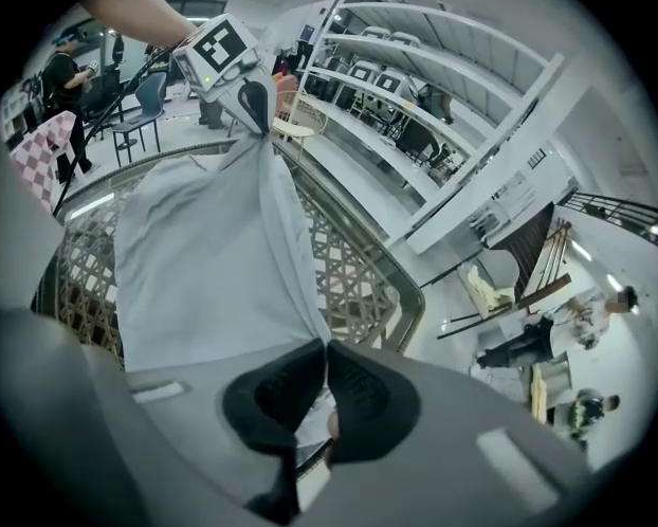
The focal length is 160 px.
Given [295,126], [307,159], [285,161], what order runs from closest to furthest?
[285,161] < [295,126] < [307,159]

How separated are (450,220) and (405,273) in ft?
4.672

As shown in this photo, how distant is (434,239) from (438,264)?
42.1cm

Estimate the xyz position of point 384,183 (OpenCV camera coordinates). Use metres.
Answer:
(0.665, -0.955, 1.720)

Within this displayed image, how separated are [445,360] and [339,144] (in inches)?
109.97

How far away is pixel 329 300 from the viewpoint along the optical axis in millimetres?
236

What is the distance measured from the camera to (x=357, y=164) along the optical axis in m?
1.786

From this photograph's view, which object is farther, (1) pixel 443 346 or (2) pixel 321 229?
(1) pixel 443 346

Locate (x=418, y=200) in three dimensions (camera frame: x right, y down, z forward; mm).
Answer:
(1088, -763, 1704)

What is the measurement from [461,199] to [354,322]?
5.147ft

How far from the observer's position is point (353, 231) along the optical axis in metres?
0.323

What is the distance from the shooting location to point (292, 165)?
1.228ft

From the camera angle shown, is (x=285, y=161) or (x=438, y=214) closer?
(x=285, y=161)

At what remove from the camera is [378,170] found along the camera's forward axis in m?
1.741

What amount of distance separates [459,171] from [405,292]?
1.011m

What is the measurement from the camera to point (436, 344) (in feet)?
3.737

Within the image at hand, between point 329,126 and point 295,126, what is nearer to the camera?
point 295,126

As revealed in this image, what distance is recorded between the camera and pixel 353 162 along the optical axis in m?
1.789

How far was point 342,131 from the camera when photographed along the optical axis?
2076mm

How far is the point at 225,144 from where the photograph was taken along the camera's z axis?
1.040 ft

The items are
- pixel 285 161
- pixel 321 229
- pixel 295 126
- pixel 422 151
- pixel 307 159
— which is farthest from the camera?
pixel 307 159

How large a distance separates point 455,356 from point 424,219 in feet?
4.647

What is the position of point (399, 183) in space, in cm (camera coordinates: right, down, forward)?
(87.1, -98.7, 174.4)
